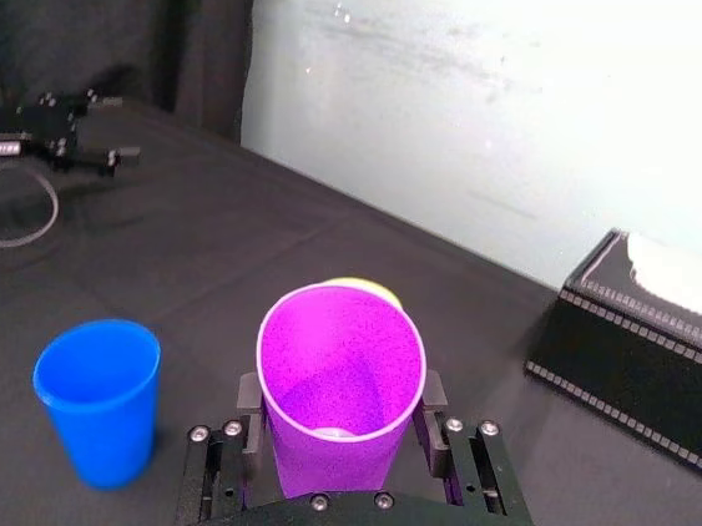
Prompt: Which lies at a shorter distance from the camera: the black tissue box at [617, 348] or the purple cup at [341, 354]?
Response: purple cup

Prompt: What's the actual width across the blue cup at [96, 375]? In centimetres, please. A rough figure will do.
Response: 6

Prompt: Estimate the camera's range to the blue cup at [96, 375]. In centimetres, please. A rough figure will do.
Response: 30

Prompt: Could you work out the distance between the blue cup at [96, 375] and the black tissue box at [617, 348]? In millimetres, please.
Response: 352

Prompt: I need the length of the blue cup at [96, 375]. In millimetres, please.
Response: 93

